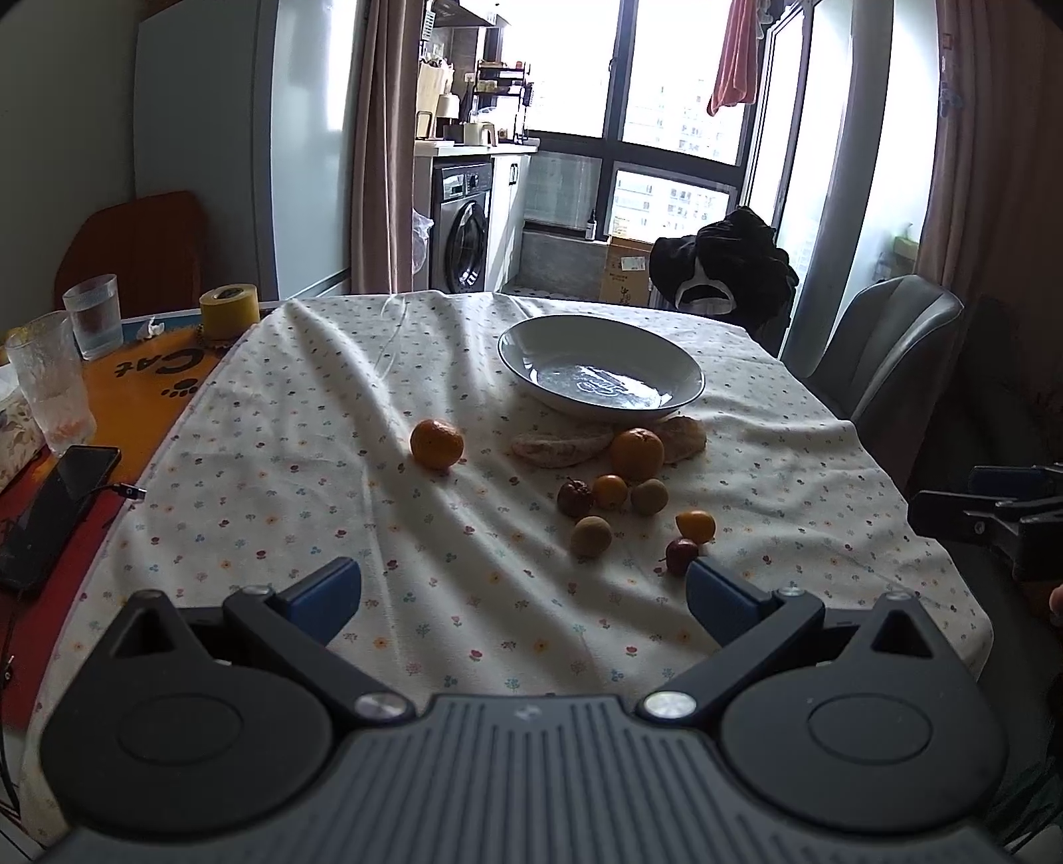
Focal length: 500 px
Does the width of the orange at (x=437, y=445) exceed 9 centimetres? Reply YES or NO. NO.
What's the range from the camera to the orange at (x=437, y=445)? About 35.6 centimetres.
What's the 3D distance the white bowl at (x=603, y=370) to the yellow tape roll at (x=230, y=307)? Best guess: 45.7 centimetres.
